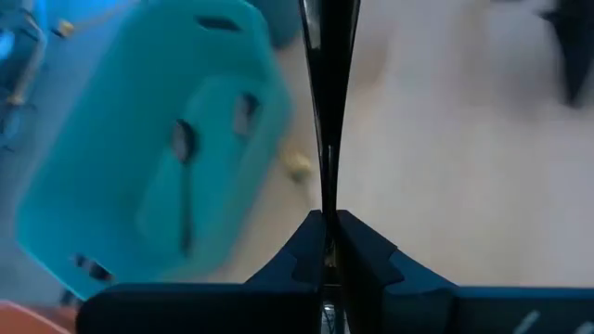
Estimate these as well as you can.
Which object has the greater depth, the teal bin at (159, 159) or the slim dark utensil at (327, 93)? -> teal bin
What distance separates pixel (109, 311) from the camera? Answer in cm. -> 3.5
For my depth test, please say which of pixel (204, 184) and pixel (524, 99) is the farther object. -> pixel (204, 184)
How far is the slim dark utensil at (327, 93) located from the teal bin at (159, 159)? Answer in cm. -> 35.1
What is the distance between the camera and pixel (348, 96)? Answer in cm. -> 32.6
